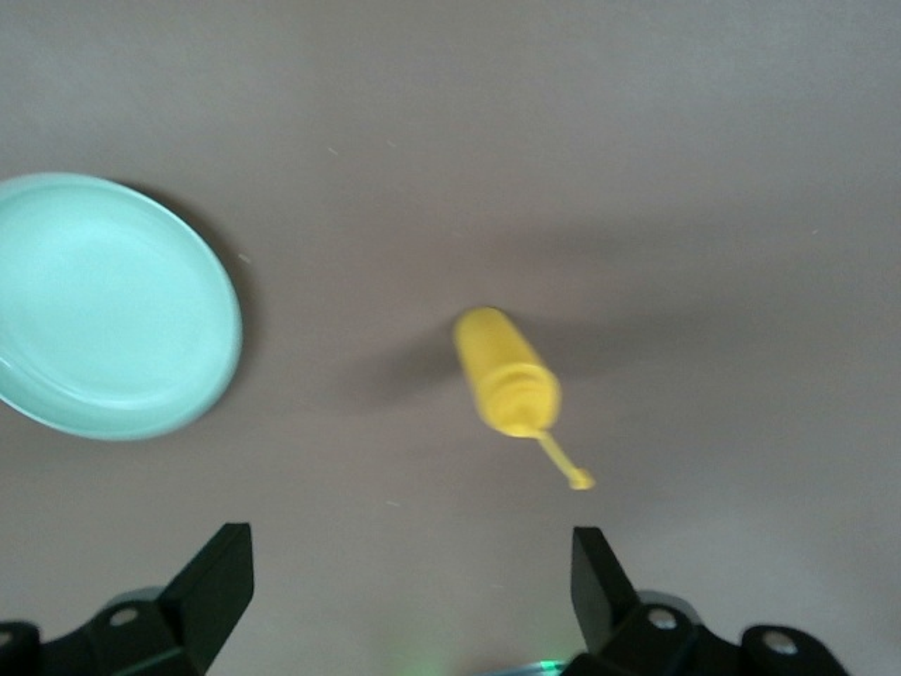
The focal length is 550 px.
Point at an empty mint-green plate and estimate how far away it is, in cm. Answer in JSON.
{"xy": [107, 304], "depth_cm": 41.2}
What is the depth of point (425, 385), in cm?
47.3
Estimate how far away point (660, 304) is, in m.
0.474
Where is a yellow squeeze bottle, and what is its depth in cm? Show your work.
Location: (507, 373)
Endpoints: (481, 416), (559, 388)
Apparent size = √((559 − 481)² + (416 − 388)²) = 83 px
Real size ≈ 5.1 cm
Distance = focal length × real size ÷ apparent size = 550 × 5.1 ÷ 83 = 33.8 cm
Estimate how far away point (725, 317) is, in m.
0.485
